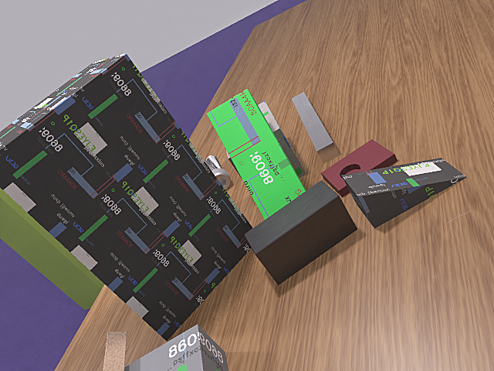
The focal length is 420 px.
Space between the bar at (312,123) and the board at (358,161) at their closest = 25 millimeters
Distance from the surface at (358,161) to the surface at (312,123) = 121 millimeters
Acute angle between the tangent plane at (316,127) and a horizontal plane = 0 deg
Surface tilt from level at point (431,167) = 24 deg
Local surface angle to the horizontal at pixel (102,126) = 90 deg
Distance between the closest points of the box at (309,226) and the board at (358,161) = 23 millimeters
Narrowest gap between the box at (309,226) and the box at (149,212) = 36 millimeters
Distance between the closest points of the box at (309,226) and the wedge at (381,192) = 13 millimeters
